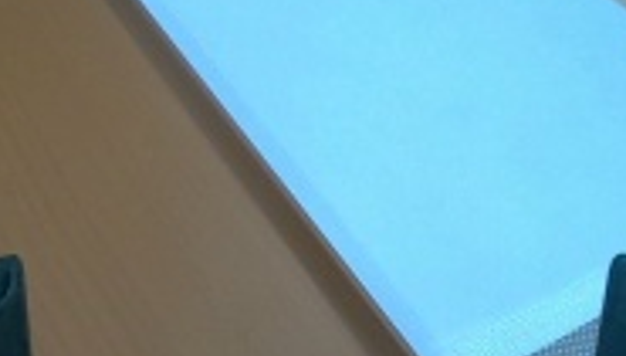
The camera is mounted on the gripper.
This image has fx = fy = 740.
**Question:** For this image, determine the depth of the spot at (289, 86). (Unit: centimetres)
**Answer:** 32.7 cm

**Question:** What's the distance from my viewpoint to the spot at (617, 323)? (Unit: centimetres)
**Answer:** 9.1 cm

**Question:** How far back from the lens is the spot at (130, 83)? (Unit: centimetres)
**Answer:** 30.9 cm

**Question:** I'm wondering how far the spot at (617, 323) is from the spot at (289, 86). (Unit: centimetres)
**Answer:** 24.7 cm

